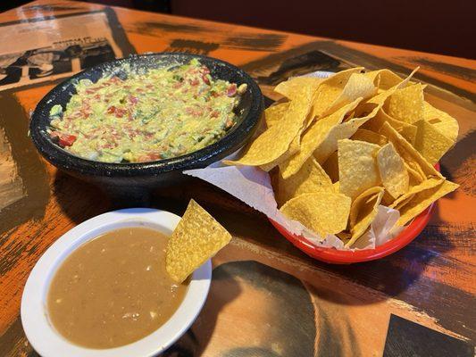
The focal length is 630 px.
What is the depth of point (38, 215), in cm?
58.0
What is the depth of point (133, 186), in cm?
53.6
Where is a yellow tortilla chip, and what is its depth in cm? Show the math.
Position in the image: (278, 135)
Edge pixels: (249, 165), (313, 93)
Apparent size = sqrt((313 - 249)^2 + (165 - 93)^2) = 96 px
True size: about 8.4 cm
Distance = focal length * true size / apparent size = 630 * 8.4 / 96 = 55.1 cm
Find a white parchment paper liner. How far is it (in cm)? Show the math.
Position in the image: (266, 203)
Edge pixels: (184, 171), (389, 239)
Apparent size = sqrt((389 - 184)^2 + (239 - 171)^2) = 216 px
True size: about 18.2 cm
Distance = focal length * true size / apparent size = 630 * 18.2 / 216 = 53.1 cm
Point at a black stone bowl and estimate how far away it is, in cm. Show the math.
Position in the image: (156, 170)
Edge pixels: (40, 153), (262, 108)
Apparent size = sqrt((262 - 40)^2 + (153 - 108)^2) = 227 px
True size: about 19.6 cm
Distance = focal length * true size / apparent size = 630 * 19.6 / 227 = 54.4 cm
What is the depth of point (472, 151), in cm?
62.8
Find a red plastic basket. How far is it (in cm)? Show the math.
Position in the image: (364, 253)
Edge pixels: (300, 249), (425, 226)
Apparent size = sqrt((425 - 300)^2 + (249 - 226)^2) = 127 px
True size: about 10.1 cm
Distance = focal length * true size / apparent size = 630 * 10.1 / 127 = 50.1 cm
